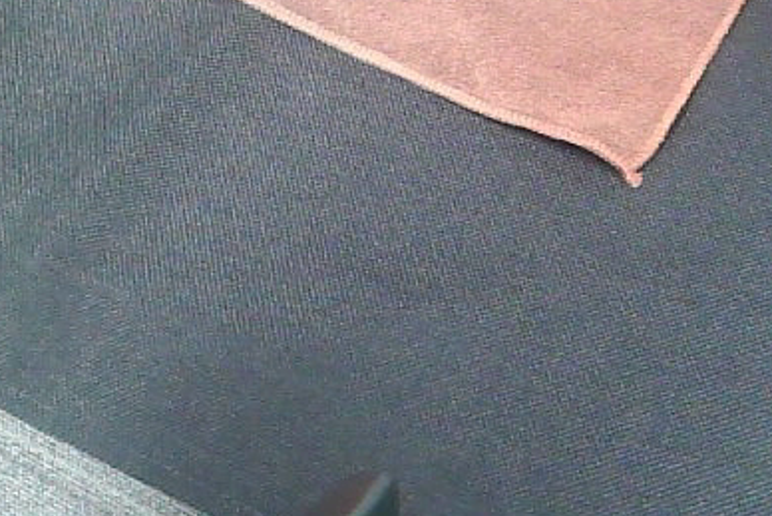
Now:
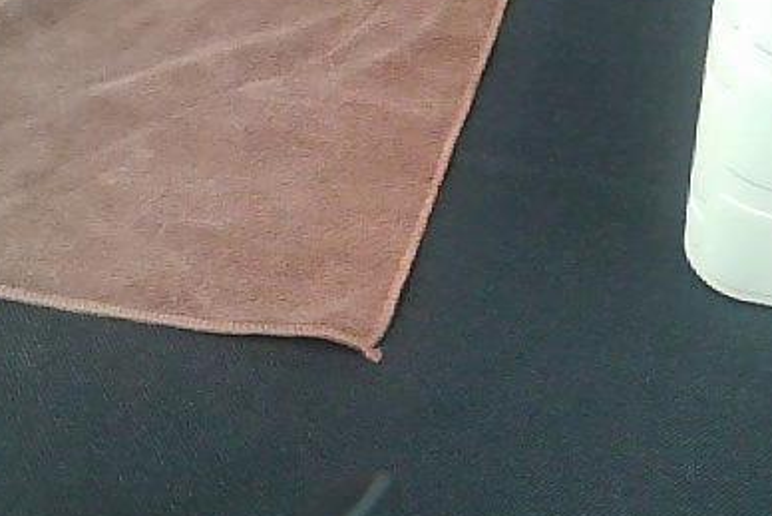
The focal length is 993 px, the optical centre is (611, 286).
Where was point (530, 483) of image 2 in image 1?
[763, 359]
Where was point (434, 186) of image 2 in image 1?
[737, 4]
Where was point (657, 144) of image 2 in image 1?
out of view
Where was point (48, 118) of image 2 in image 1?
out of view
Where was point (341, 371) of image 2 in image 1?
[598, 188]
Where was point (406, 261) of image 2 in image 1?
[688, 85]
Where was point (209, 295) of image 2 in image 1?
[487, 74]
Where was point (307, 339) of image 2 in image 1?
[572, 146]
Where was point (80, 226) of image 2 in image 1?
out of view
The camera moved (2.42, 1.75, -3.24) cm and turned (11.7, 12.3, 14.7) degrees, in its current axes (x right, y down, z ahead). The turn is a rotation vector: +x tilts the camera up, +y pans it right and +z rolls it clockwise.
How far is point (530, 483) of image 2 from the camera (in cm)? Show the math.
In image 1: (763, 359)
Lens distortion: small
Without the rotation = (763, 359) rotated by (-11.7, -12.3, -14.7) degrees = (592, 550)
Disparity in y = 550 - 483 = 67 px
Pixels from centre = 550 - 286 = 264 px
Depth = (focal length · move down - pixels from centre · move ahead) / disparity = (993 · 1.75 - 264 · (-3.24)) / 67 = (1737.75 - (-855.36)) / 67 = 2593.11 / 67 = 38.7 cm
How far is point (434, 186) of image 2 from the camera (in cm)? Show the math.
In image 1: (737, 4)
Lens distortion: small
Without the rotation = (737, 4) rotated by (-11.7, -12.3, -14.7) degrees = (476, 217)
Disparity in x = 476 - 434 = 42 px
Pixels from centre = 476 - 611 = -135 px
Depth = (focal length · move right - pixels from centre · move ahead) / disparity = (993 · 2.42 - (-135) · (-3.24)) / 42 = (2403.06 - 437.4) / 42 = 1965.66 / 42 = 46.8 cm
